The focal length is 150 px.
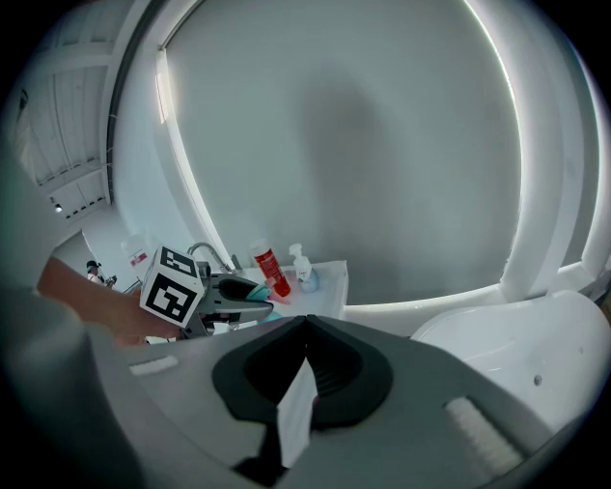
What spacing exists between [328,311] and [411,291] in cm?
52.2

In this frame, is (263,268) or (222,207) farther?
(222,207)

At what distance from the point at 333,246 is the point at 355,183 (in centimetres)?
29.2

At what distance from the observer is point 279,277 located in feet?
1.648

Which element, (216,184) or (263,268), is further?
(216,184)

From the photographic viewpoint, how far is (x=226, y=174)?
0.654m

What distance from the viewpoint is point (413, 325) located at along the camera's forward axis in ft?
1.801

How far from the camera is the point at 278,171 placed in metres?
0.577

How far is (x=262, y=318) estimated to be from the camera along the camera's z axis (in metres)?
0.226

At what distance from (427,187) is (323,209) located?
41.4cm

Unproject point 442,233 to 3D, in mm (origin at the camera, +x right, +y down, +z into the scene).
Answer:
(569, -45, 472)

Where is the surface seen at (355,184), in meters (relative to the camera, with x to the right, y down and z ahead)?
(0.189, -0.228, 0.510)

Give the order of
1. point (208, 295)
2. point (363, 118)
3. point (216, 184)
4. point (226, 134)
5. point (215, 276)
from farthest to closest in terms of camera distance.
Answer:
point (216, 184), point (226, 134), point (363, 118), point (215, 276), point (208, 295)

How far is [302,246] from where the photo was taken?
0.705m

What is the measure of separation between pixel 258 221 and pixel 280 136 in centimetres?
41.1

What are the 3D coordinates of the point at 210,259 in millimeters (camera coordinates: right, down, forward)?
(-597, 96, 829)

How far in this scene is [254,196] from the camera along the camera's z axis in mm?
667

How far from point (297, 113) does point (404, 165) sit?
0.442m

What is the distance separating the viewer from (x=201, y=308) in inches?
6.83

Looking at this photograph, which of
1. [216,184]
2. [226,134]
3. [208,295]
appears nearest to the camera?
[208,295]

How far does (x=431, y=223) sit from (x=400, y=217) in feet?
0.464

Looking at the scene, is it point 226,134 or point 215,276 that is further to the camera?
point 226,134

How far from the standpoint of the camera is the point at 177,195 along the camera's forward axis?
2.225 ft
